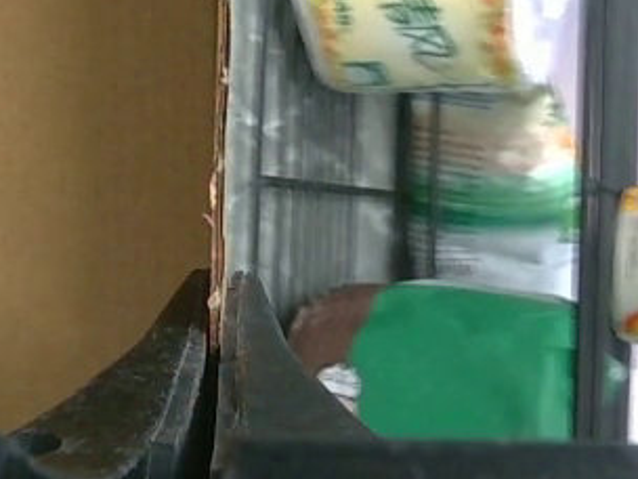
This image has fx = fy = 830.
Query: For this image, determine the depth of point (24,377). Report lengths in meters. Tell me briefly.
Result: Point (24,377) sits 0.172 meters from the camera.
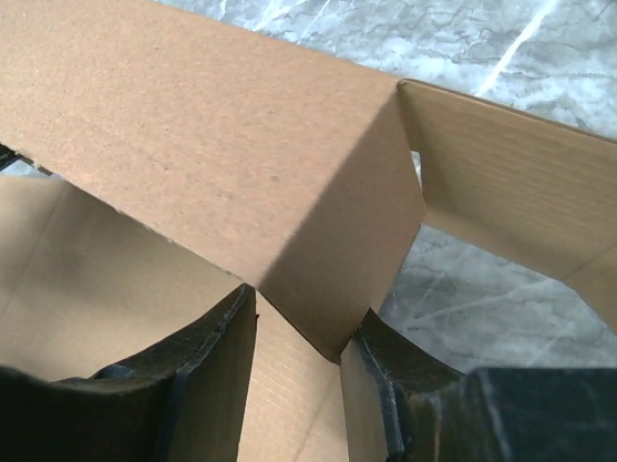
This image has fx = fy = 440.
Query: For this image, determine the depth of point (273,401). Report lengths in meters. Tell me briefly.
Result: Point (273,401) sits 0.176 meters from the camera.
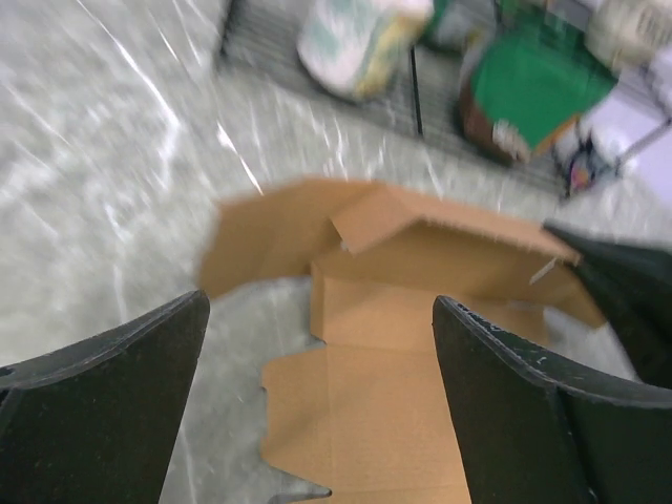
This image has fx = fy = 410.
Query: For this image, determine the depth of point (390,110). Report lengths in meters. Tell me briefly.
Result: Point (390,110) sits 0.450 meters from the camera.
